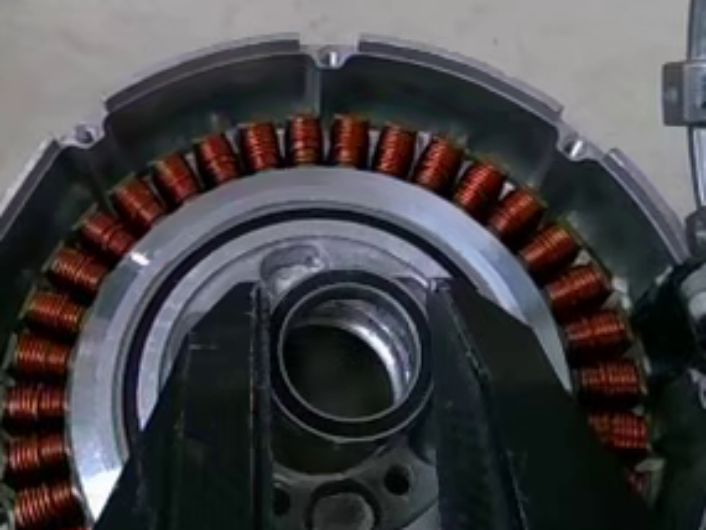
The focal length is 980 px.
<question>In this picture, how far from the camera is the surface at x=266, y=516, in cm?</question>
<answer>roughly 7.1 cm</answer>
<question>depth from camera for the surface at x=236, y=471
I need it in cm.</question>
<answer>roughly 7.3 cm</answer>
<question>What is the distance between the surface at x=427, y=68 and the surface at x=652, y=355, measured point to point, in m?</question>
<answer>roughly 0.044 m</answer>
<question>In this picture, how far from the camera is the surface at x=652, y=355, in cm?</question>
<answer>roughly 11.8 cm</answer>
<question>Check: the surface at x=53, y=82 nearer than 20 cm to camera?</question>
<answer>yes</answer>
